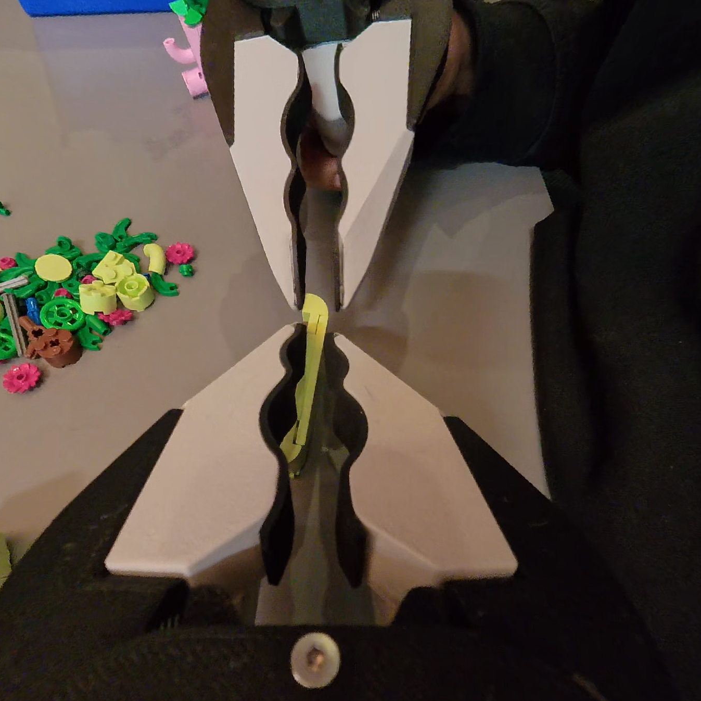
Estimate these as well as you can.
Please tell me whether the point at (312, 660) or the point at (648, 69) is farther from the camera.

The point at (648, 69)

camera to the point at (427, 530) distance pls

Approx. 69mm

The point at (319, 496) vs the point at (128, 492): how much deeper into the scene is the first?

Approx. 95mm

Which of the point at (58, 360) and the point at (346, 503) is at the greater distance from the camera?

The point at (58, 360)

